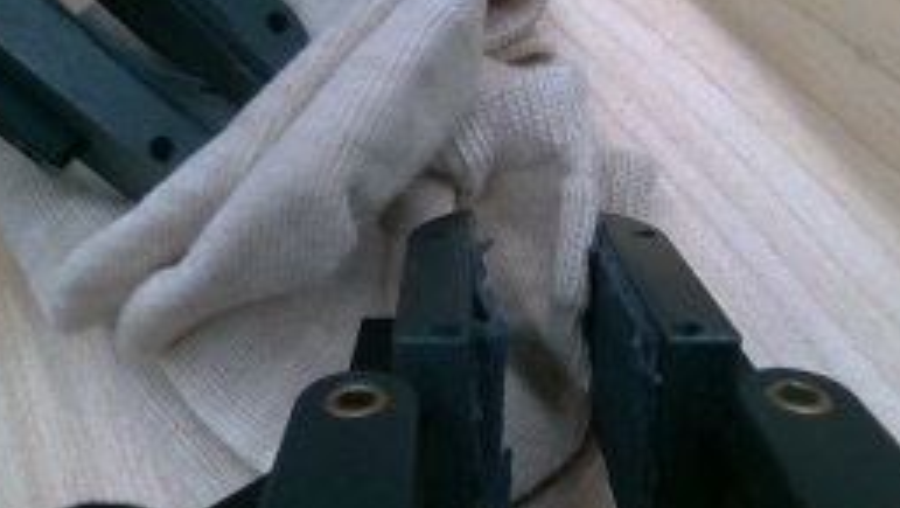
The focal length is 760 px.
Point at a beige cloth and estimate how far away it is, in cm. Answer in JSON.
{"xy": [421, 120], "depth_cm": 8.7}
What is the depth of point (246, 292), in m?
0.09
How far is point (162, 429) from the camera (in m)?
0.11
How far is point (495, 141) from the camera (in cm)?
9.4
